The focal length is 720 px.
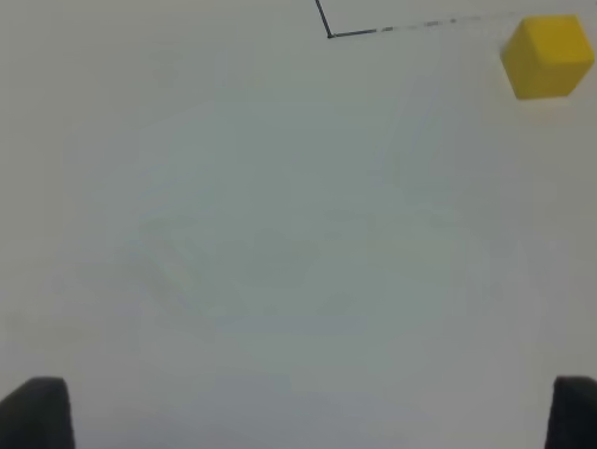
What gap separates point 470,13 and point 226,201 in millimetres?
235

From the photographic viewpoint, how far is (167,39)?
471 millimetres

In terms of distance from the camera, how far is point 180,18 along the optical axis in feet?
1.579

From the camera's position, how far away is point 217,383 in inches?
14.61

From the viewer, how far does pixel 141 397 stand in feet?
1.191

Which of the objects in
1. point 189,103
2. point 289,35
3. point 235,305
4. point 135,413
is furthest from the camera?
point 289,35

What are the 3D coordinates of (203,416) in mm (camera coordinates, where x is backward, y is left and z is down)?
(-363, 48, 96)

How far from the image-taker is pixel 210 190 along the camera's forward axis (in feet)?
1.389

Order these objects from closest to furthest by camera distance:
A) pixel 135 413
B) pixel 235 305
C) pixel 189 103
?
pixel 135 413 < pixel 235 305 < pixel 189 103

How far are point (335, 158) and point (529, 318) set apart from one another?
0.148 metres

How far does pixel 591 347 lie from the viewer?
1.338ft

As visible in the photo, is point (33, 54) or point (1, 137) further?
point (33, 54)

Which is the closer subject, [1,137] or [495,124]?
[1,137]

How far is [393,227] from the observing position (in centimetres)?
42.8

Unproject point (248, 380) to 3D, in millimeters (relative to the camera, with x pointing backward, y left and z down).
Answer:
(-374, 26, 81)

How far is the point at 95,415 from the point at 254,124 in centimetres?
35.3

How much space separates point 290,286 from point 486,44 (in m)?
0.234

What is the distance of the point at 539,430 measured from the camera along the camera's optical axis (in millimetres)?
108

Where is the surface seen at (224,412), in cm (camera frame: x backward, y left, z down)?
(-36.5, 3.7, 9.5)

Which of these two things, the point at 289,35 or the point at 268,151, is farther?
the point at 289,35

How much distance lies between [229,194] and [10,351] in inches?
5.72

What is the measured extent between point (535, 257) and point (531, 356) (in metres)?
0.063

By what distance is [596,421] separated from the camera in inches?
4.01
